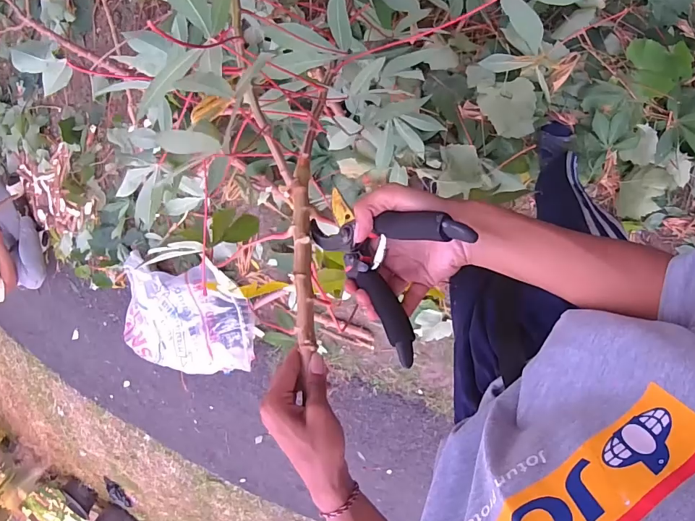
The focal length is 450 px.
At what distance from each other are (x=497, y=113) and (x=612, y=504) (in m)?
1.088

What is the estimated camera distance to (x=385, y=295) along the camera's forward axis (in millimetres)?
388

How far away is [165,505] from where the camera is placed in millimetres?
3033

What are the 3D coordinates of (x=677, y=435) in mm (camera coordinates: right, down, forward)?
(165, 88, 167)

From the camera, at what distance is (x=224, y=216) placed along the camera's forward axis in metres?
0.773

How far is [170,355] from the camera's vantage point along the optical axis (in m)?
1.620

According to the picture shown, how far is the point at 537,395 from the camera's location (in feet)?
0.958

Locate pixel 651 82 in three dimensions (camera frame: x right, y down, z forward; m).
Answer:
(0.709, -0.457, 0.830)

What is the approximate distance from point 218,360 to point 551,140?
137.4cm

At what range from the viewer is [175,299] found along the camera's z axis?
1625mm

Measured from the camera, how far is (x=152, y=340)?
1642 mm

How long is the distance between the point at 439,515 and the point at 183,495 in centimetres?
311.9

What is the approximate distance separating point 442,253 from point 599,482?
0.796ft

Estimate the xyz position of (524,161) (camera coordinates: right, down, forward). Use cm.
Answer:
(48.2, -28.4, 114.8)

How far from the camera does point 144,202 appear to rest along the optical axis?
2.050 ft

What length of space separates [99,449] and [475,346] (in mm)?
3686

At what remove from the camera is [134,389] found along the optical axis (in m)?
2.223
